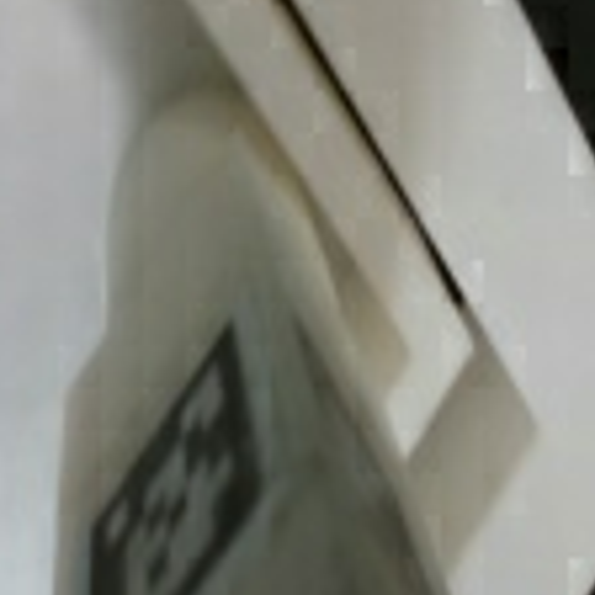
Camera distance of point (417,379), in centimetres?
~12.1 cm

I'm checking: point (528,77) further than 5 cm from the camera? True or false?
true

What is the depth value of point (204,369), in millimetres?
~83 mm

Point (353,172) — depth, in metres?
~0.112 m

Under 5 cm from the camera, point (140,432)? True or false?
false

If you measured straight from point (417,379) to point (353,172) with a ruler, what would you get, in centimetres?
~2.1 cm

